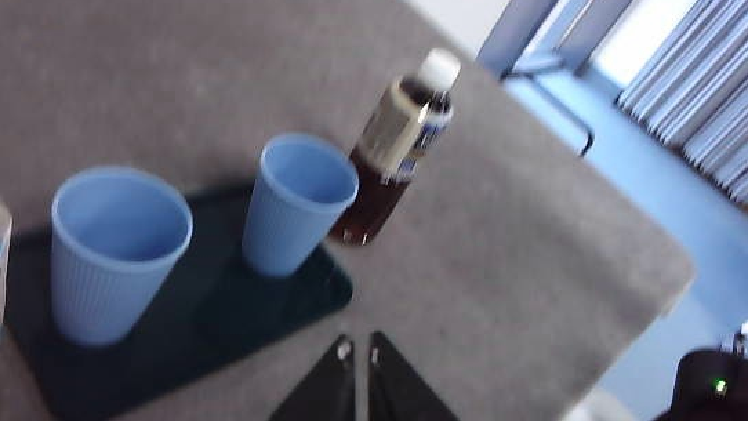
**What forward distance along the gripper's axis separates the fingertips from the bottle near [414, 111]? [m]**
0.409 m.

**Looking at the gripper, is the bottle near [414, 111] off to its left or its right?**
Right.

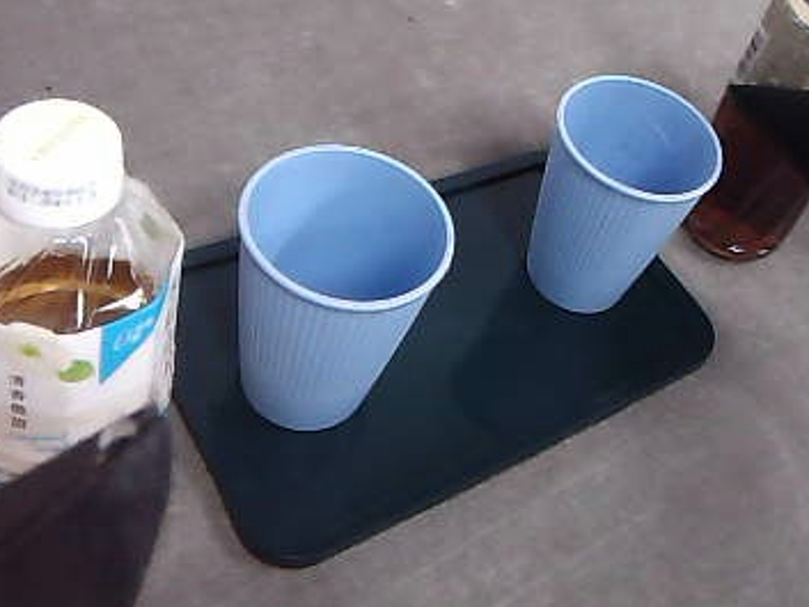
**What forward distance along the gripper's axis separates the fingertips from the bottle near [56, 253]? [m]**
0.146 m.

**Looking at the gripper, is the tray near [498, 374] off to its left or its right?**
Left.

